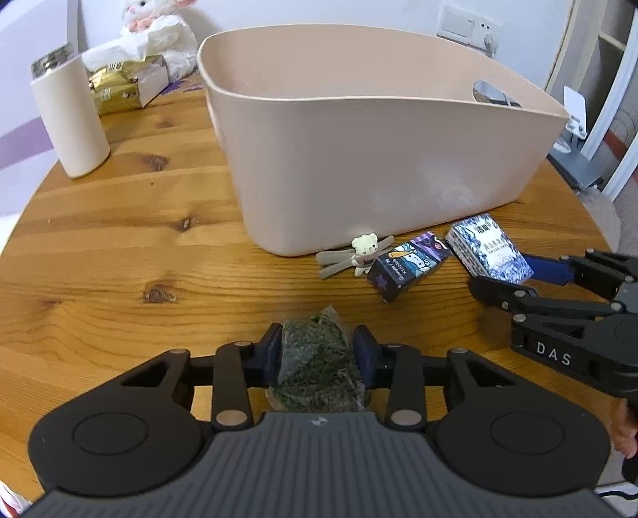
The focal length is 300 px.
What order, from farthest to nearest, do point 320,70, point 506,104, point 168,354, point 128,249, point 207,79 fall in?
point 506,104, point 320,70, point 128,249, point 207,79, point 168,354

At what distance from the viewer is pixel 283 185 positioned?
13.8 cm

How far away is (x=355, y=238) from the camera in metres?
0.191

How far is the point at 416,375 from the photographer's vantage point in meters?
0.079

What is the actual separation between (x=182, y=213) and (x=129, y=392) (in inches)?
7.38

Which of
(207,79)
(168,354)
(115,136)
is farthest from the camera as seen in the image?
(115,136)

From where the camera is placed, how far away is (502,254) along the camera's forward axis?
0.189 metres

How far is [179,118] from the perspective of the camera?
32.3 cm

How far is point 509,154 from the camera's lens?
16.7 centimetres

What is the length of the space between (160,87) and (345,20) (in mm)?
384

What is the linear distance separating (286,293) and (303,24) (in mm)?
253

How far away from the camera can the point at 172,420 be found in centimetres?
5.4

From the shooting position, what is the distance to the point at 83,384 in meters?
0.132

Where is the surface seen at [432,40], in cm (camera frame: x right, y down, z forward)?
(13.5, -26.1, 26.4)

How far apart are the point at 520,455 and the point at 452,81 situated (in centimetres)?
38.2

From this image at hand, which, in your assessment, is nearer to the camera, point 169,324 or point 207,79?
point 207,79

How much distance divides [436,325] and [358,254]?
0.225 ft

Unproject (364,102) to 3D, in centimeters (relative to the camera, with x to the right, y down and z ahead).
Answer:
(1.8, -6.3, 10.6)

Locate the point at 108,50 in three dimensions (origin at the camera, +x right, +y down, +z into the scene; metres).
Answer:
(-0.329, -0.327, 0.285)

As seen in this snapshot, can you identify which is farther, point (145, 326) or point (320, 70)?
point (320, 70)

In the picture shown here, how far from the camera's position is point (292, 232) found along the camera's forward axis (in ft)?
0.556

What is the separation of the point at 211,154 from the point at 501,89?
0.320 metres

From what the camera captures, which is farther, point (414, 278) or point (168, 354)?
point (414, 278)
